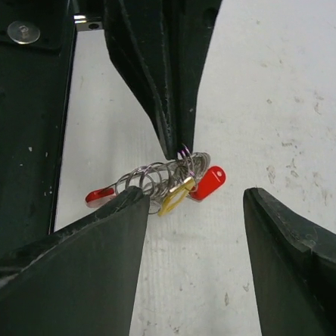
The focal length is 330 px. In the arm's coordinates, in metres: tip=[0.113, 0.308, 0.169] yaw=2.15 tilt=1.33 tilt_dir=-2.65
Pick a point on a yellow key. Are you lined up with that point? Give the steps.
Yellow key: pixel (175, 196)
Where the gripper would land if it went straight down: (133, 251)
Error right in the picture ≈ 0.005 m
Error up in the picture ≈ 0.017 m
Picture right, in the arm's axes = (cos(yaw), sin(yaw)) = (cos(2.15), sin(2.15)) = (-0.547, 0.837)
Picture up, in the arm's axes = (-sin(yaw), cos(yaw)) = (-0.837, -0.547)
Move = error right · picture right + error up · picture up = 0.005 · (-0.547, 0.837) + 0.017 · (-0.837, -0.547) = (-0.017, -0.005) m
Target = tip + move = (0.113, 0.308) + (-0.017, -0.005) = (0.096, 0.303) m
Distance to move = √((-0.017)² + (-0.005)²) = 0.018 m
Lined up (within 0.02 m)? 0.018 < 0.02, so yes
